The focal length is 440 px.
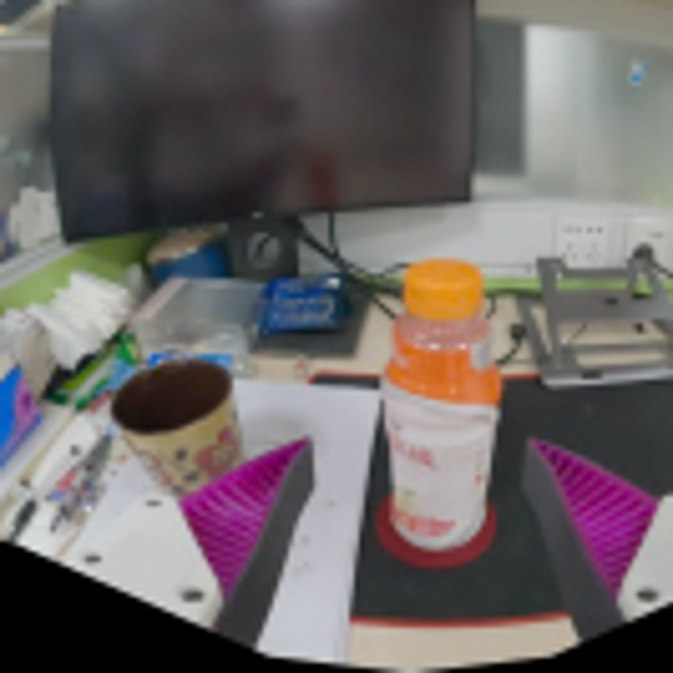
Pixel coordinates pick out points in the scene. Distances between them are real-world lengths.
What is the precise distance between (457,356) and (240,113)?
0.409m

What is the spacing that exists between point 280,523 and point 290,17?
50.5cm

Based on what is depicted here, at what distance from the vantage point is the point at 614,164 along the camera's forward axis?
525 mm

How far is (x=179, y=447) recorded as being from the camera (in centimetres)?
24.4

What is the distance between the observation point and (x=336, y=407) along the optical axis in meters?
0.424

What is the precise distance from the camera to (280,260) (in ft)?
2.049

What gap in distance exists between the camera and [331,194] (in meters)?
0.518

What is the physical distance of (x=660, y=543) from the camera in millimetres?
66

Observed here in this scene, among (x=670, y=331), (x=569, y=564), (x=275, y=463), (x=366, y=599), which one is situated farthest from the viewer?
(x=670, y=331)

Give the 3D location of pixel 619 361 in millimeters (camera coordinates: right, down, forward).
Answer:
(328, 41, 444)

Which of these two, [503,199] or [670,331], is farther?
[503,199]

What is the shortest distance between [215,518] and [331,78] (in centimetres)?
48.5

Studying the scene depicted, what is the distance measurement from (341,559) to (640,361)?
407mm

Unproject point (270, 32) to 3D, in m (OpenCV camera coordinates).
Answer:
(-0.090, -0.337, 0.414)

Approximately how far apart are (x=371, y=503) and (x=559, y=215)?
47.8 cm

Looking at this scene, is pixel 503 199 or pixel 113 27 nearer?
pixel 113 27

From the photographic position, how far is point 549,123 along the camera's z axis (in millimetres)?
523

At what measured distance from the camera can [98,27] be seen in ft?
1.223

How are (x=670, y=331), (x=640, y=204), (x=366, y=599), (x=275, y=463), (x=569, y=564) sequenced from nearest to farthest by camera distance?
(x=569, y=564), (x=275, y=463), (x=366, y=599), (x=670, y=331), (x=640, y=204)

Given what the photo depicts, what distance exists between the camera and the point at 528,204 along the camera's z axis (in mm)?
565

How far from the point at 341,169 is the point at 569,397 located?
36.6 cm

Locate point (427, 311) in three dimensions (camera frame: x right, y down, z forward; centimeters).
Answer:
(4.0, -1.1, 19.4)

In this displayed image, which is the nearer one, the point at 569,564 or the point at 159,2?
the point at 569,564
